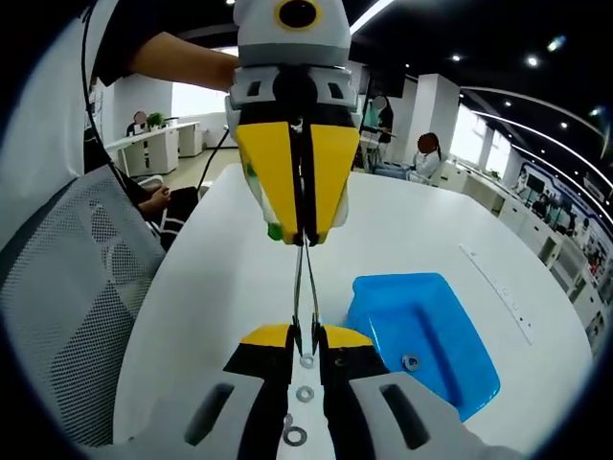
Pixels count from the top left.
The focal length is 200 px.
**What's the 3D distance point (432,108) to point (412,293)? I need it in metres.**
Approximately 4.162 metres.

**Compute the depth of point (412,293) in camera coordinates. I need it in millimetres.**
Approximately 217 millimetres.

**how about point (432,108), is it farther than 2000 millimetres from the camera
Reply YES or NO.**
YES.

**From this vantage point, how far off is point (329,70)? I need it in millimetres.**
Approximately 107 millimetres.

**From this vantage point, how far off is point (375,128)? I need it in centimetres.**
Approximately 158.8 centimetres.

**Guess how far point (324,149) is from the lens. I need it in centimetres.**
Approximately 8.4 centimetres.

